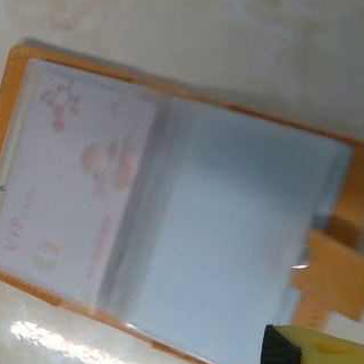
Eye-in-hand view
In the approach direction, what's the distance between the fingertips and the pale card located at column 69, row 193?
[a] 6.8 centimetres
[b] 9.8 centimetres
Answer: b
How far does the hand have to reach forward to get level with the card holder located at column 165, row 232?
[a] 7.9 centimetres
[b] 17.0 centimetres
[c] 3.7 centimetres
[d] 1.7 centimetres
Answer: a
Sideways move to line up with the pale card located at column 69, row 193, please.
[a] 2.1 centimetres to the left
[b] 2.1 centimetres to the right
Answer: a
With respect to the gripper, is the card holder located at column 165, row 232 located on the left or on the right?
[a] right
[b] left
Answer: a
